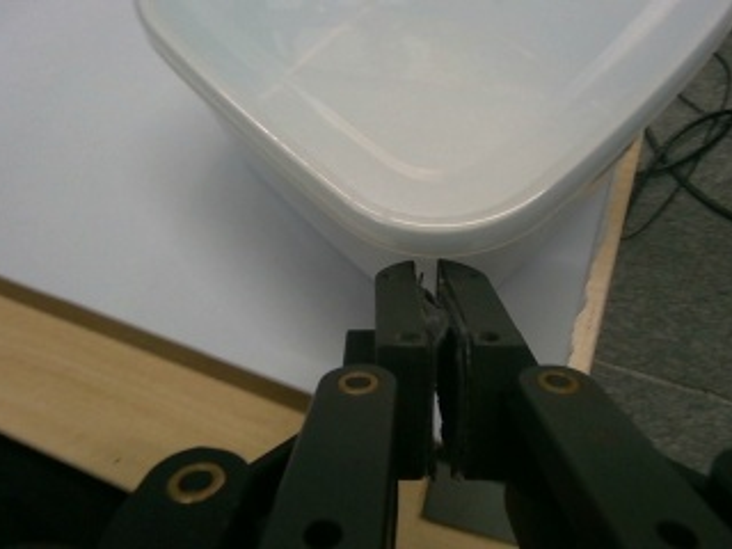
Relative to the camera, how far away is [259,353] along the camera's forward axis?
17.4 cm

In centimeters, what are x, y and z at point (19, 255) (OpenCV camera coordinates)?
(-13.3, -0.7, 19.4)

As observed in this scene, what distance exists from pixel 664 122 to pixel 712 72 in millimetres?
148

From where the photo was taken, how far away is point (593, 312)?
0.17 meters

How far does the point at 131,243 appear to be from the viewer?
0.632 feet

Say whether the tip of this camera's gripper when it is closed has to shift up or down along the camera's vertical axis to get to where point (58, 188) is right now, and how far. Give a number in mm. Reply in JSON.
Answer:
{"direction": "up", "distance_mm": 41}

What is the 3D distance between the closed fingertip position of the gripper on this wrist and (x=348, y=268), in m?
0.07

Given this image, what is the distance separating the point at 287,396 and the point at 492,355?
0.11 meters

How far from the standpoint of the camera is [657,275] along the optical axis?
0.78 metres

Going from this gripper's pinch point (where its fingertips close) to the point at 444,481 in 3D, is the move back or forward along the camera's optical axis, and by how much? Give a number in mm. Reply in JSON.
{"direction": "forward", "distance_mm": 41}

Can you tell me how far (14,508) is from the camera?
0.17 meters

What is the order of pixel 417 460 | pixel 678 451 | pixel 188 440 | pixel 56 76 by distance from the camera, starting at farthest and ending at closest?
pixel 678 451 > pixel 56 76 > pixel 188 440 > pixel 417 460

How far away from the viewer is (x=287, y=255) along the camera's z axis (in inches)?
7.35

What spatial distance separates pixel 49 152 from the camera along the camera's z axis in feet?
0.69

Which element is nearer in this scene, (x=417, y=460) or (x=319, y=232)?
(x=417, y=460)

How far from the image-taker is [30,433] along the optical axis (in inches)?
6.82

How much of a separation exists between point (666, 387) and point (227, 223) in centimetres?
75.4

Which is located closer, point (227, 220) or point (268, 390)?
point (268, 390)

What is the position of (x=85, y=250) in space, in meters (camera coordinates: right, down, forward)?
(-0.107, -0.009, 0.193)

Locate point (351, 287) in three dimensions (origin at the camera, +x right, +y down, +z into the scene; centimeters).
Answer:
(-0.5, 0.5, 18.1)

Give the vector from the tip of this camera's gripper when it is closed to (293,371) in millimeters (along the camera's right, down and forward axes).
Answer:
(-37, 27, 59)

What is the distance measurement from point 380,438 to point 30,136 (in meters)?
0.23

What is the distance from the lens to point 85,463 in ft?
0.55

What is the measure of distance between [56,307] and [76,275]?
0.01 meters

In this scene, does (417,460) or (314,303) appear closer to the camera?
(417,460)

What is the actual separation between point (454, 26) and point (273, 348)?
0.14m

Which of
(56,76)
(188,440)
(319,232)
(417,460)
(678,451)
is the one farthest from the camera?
(678,451)
